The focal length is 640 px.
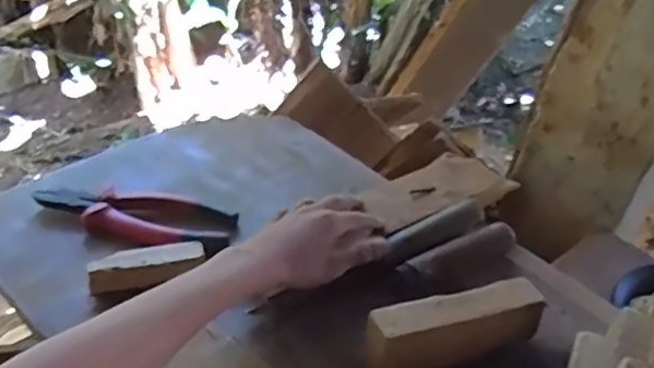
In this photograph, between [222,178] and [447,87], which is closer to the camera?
[222,178]

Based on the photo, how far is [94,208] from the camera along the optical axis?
58.1cm

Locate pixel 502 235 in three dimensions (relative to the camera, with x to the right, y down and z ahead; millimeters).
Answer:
(160, 47, 585)

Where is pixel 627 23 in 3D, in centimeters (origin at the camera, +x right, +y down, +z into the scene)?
(31.6, -16.9, 67.8)

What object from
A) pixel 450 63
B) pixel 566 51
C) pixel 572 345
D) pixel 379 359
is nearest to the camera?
pixel 379 359

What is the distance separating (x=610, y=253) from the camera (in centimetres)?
72.5

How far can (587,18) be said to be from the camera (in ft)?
2.333

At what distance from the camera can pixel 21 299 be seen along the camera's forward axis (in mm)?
518

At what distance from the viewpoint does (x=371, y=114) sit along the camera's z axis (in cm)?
76.7

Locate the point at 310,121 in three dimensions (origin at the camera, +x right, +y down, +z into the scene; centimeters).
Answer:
(-2.0, -7.7, 80.2)

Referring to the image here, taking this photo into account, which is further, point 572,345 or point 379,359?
point 572,345

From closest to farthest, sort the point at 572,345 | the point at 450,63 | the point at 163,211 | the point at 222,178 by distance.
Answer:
the point at 572,345 → the point at 163,211 → the point at 222,178 → the point at 450,63

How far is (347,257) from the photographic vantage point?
0.513 meters

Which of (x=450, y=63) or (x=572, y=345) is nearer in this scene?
(x=572, y=345)

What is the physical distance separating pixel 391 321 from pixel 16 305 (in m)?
0.299

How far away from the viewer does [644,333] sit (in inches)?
18.10

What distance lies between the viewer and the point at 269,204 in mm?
634

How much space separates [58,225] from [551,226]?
0.604m

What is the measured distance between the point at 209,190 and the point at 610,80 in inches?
17.91

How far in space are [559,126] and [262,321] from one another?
0.473 meters

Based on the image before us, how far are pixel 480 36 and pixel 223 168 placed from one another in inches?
20.53

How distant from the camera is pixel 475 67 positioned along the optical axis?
105.9cm

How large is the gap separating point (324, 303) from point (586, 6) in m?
0.447
